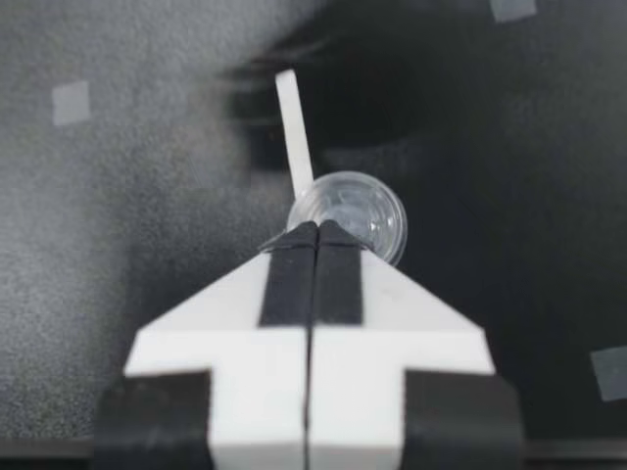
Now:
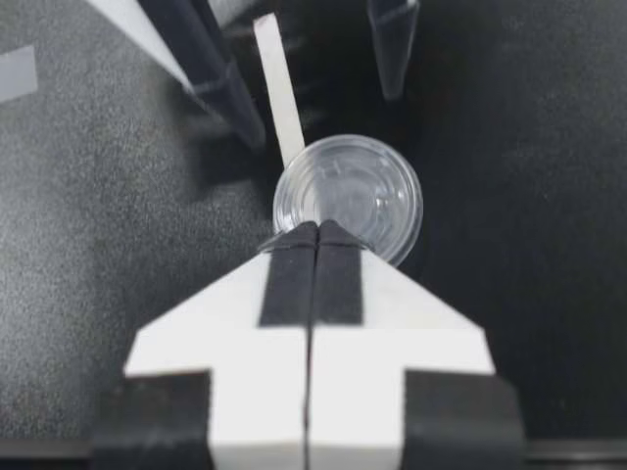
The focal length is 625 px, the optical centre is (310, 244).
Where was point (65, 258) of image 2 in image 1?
[103, 258]
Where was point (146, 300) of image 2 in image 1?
[171, 297]
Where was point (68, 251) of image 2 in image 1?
[106, 253]
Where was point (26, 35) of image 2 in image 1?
[82, 72]
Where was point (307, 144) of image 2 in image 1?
[315, 178]
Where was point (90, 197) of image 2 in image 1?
[129, 209]
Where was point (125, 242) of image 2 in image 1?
[157, 248]
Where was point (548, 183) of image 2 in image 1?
[509, 220]
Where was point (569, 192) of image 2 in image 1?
[526, 228]
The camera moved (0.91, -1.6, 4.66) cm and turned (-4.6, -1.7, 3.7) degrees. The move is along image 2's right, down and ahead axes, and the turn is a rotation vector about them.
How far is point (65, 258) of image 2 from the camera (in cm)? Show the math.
Same point in image 1: (103, 258)
Lens distortion: small
Corrected for the turn = (103, 258) rotated by (4.6, 1.7, -3.7) degrees = (123, 221)
Shift in x = 123 - 65 = 58 px
Pixels from centre = 123 - 310 = -187 px
Depth = (focal length × move right - pixels from centre × move ahead) / shift = (625 × 0.91 - (-187) × 4.66) / 58 = (568.75 - (-871.42)) / 58 = 1440.17 / 58 = 24.8 cm
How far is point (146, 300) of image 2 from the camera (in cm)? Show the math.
Same point in image 1: (171, 297)
Lens distortion: small
Corrected for the turn = (171, 297) rotated by (4.6, 1.7, -3.7) degrees = (193, 255)
Shift in x = 193 - 146 = 47 px
Pixels from centre = 193 - 310 = -117 px
Depth = (focal length × move right - pixels from centre × move ahead) / shift = (625 × 0.91 - (-117) × 4.66) / 47 = (568.75 - (-545.22)) / 47 = 1113.97 / 47 = 23.7 cm
